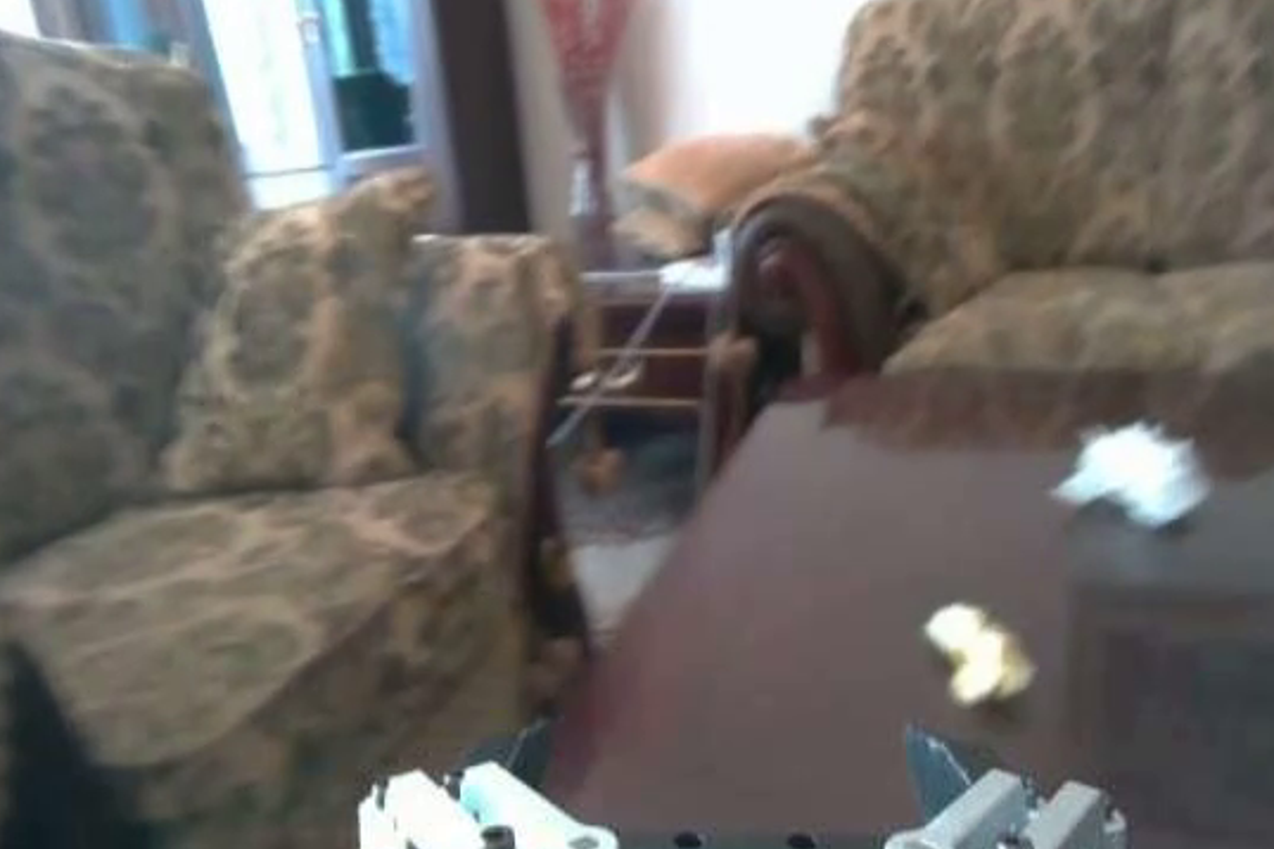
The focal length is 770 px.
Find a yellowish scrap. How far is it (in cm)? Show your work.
Location: (976, 653)
Opposite edges: (948, 664), (1014, 637)
Apparent size = sqrt((1014 - 948)**2 + (664 - 637)**2) = 71 px
Physical size ~ 4.6 cm
Depth = focal length * physical size / apparent size = 770 * 4.6 / 71 = 49.9 cm
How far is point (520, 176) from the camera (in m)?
2.621
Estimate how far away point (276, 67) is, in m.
2.407
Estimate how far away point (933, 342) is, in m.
1.406
